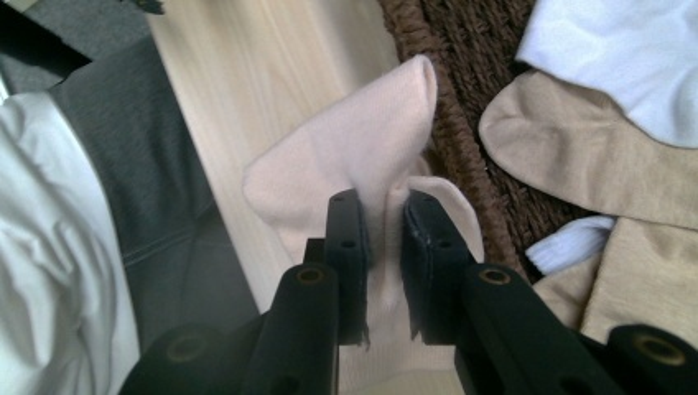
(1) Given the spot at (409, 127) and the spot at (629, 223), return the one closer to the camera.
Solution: The spot at (409, 127).
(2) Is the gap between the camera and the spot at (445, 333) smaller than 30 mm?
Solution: No.
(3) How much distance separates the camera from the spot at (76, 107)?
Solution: 328 mm.
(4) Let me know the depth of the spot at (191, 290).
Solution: 352 mm.
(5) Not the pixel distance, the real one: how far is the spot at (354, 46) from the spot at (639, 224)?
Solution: 190 mm.
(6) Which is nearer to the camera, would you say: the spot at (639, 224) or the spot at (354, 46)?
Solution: The spot at (639, 224).
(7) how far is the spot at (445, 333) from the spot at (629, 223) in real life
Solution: 166 mm.
